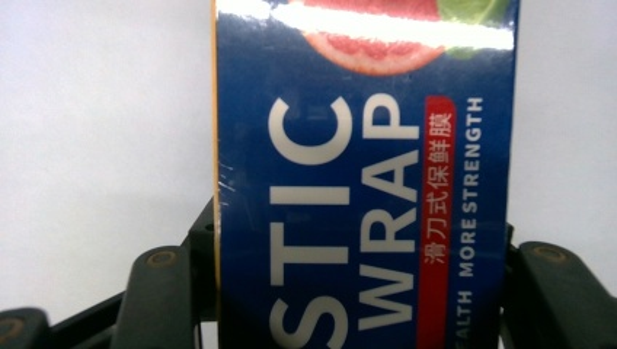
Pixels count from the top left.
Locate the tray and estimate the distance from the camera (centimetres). can't see any tray
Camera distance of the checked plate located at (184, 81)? not in this picture
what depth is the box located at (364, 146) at about 6.5 centimetres
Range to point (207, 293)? about 7.7 centimetres
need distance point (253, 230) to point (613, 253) about 22.5 centimetres
